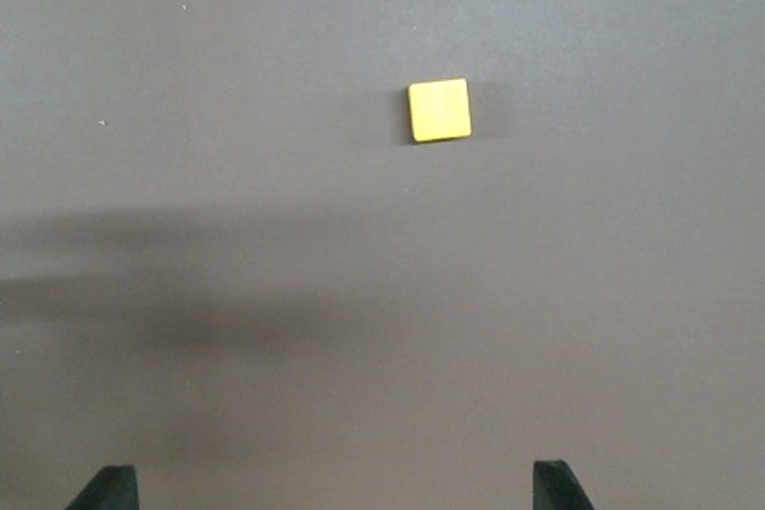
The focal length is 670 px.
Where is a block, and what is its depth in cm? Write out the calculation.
Position in the image: (439, 104)
Endpoints: (436, 82), (442, 139)
Apparent size = √((442 − 436)² + (139 − 82)²) = 57 px
True size ≈ 5.1 cm
Depth = focal length × true size ÷ apparent size = 670 × 5.1 ÷ 57 = 59.9 cm
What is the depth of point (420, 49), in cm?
62.8
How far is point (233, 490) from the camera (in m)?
0.717
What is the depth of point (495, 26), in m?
0.623
